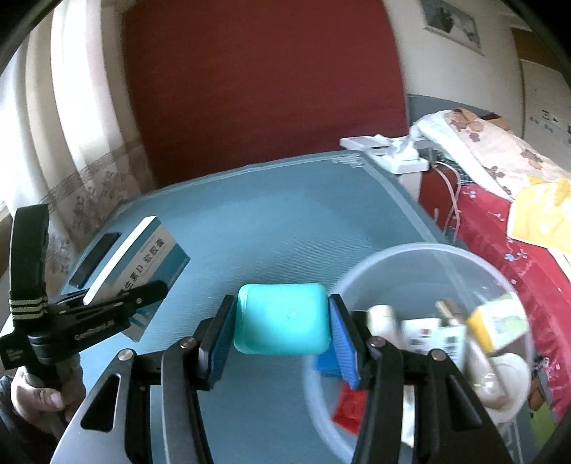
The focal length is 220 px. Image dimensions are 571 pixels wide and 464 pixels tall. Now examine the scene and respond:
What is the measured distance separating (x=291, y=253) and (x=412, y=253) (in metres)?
0.144

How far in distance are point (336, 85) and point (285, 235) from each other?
1.204 meters

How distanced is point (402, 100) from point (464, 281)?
152.4cm

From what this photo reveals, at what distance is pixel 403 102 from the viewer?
3.643 feet

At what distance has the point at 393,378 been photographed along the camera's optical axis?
0.054 meters

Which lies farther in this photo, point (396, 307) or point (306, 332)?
point (396, 307)

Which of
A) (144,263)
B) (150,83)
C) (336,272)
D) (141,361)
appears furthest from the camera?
(150,83)

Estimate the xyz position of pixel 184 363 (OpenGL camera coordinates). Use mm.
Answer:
(-33, -40, -61)

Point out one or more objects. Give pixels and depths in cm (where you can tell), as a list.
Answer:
- turquoise case [281, 317]: 11.1 cm
- red packet [348, 407]: 11.0 cm
- yellow carton [498, 325]

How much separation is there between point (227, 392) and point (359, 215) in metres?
0.282

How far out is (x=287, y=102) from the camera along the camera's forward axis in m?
1.037

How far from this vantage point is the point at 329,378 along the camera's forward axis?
0.422 ft

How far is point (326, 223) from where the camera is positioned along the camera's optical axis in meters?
0.307

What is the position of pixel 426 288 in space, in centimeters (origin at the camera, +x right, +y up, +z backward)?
(15.0, -4.6, -18.9)

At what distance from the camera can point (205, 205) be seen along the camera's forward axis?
0.409 m

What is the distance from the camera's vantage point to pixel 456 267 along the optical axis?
177 mm

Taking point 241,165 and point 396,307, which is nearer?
point 396,307

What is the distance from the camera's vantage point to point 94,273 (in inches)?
12.12
